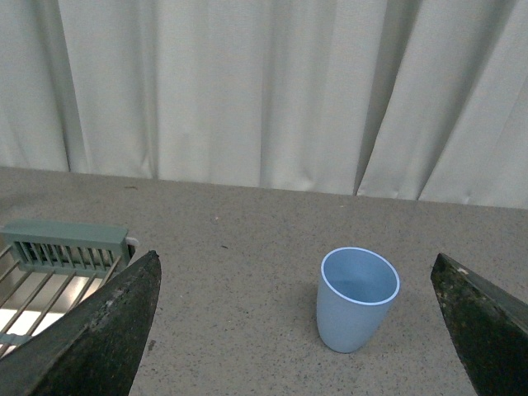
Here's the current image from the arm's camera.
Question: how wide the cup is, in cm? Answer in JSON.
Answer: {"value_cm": 7.0}

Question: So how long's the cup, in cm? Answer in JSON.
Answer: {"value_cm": 11.2}

